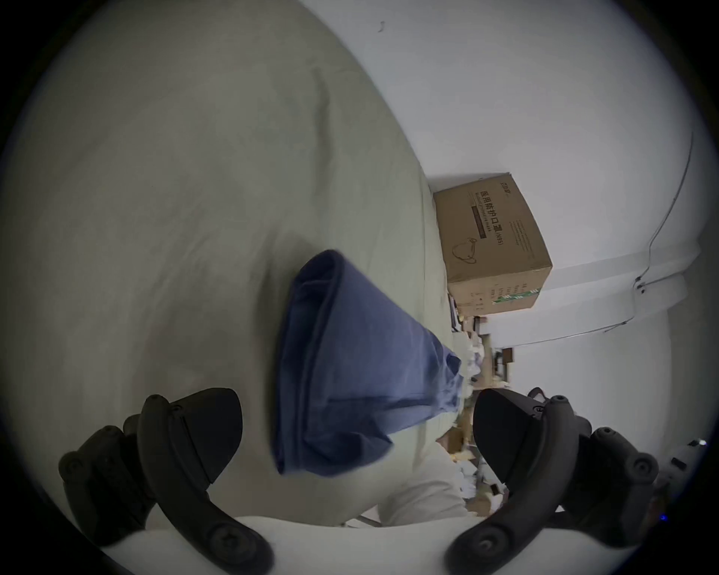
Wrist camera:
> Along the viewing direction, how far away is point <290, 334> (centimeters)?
12.9
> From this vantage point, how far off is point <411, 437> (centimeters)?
31.5
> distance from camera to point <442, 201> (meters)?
1.068
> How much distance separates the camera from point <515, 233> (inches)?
30.8
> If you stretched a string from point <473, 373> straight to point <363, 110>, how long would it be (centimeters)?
101.6
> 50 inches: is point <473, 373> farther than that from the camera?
no
